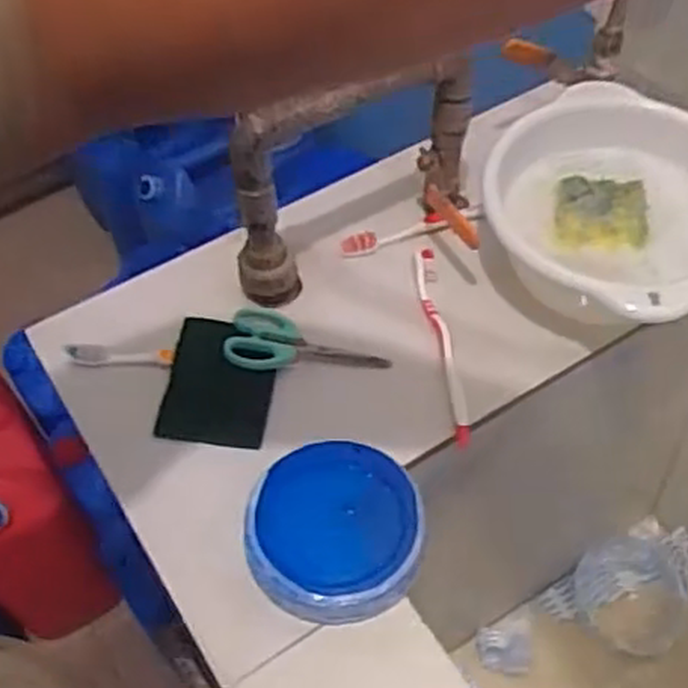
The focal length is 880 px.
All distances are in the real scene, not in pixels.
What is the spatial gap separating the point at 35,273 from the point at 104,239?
0.581ft

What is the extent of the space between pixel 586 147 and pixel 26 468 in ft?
2.804

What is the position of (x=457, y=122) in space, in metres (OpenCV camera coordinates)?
(0.086, -0.166, 0.676)

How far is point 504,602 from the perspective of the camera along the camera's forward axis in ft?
3.089

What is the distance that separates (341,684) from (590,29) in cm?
51.6

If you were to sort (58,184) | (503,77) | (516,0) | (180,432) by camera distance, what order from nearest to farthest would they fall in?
(516,0), (180,432), (503,77), (58,184)

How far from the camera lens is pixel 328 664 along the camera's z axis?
1.775 feet

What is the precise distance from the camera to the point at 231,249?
72.5 centimetres

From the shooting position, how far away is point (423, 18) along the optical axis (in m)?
0.289

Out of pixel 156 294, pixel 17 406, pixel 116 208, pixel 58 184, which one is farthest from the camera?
pixel 58 184

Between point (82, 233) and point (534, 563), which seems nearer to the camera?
point (534, 563)

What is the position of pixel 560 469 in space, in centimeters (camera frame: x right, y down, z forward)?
(21.4, 12.4, 85.9)

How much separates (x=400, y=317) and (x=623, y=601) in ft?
1.626

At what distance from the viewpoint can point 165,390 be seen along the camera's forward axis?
66.5 cm

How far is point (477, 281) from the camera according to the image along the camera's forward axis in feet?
2.323

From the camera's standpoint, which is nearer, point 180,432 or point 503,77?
point 180,432

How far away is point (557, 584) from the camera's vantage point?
0.996 metres

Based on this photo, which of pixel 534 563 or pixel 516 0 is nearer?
pixel 516 0

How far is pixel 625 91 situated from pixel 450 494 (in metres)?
0.381

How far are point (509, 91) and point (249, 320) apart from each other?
1.074 ft

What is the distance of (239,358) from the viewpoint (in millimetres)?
657

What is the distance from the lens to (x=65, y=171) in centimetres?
180.8

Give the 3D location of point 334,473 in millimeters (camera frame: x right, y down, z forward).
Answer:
(-7, 87, 586)
